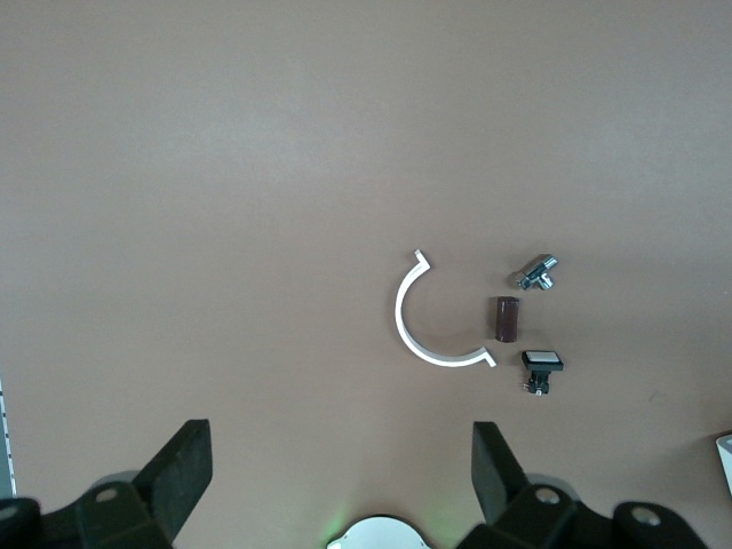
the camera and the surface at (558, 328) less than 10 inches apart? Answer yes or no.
No.
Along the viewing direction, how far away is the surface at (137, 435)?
About 74 centimetres.
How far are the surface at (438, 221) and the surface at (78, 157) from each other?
Looks like 54 centimetres.
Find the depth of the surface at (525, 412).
Its depth is about 67 centimetres.
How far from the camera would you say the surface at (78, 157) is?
The surface at (78, 157) sits about 65 centimetres away.
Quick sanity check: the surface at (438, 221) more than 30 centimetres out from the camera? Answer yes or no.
Yes.
